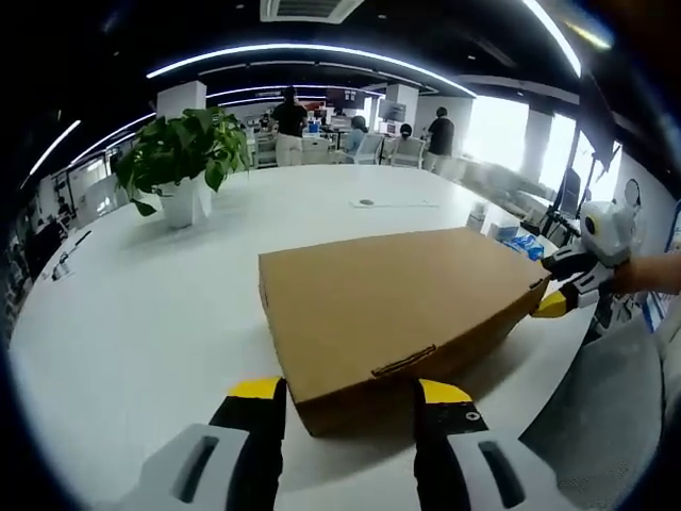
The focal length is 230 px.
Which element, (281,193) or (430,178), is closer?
(281,193)

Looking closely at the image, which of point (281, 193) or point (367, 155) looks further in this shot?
point (367, 155)

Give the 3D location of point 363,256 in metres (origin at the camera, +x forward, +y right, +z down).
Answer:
(0.192, 0.011, -0.018)

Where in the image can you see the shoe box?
(400, 303)

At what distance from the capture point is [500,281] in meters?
0.169

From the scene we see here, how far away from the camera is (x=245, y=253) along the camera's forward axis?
0.365 m

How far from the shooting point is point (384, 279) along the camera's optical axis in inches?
6.45

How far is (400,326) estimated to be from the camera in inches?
4.95

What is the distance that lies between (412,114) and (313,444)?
637.4cm

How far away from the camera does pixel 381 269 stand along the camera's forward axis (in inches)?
6.86

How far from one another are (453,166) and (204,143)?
439.3 cm

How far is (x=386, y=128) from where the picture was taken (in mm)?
3077

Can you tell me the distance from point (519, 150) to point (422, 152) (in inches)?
95.85

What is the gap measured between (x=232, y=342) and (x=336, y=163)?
9.572 feet

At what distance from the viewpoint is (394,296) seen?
148 millimetres

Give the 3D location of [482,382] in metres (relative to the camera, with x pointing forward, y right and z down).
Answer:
(0.206, 0.152, 0.121)

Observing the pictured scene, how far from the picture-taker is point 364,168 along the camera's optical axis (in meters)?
1.000

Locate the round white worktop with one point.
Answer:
(149,320)

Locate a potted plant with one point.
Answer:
(183, 160)

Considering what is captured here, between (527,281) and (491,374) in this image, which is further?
(491,374)
